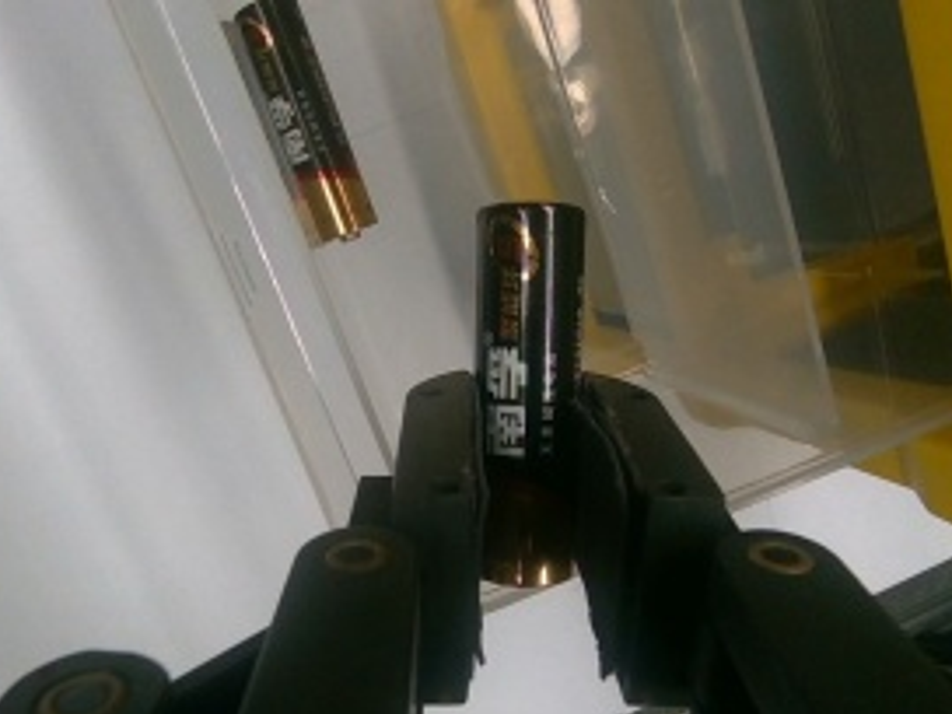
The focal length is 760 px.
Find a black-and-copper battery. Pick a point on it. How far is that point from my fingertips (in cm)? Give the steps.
Where the fingertips would meet: at (524, 463), depth ~ 11.2 cm
Black-and-copper battery: at (288, 85), depth ~ 15.7 cm
Forward = object depth - fingertip depth = 15.7 - 11.2 = 4.5 cm
Right of the fingertips ~ -4.5 cm
Down from the fingertips ~ -7.6 cm
Total distance = sqrt(forward**2 + right**2 + down**2) = sqrt(4.5**2 + (-4.5)**2 + (-7.6)**2) = 9.9 cm
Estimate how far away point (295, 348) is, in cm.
29.5
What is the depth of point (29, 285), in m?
0.27
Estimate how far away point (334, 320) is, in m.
0.29
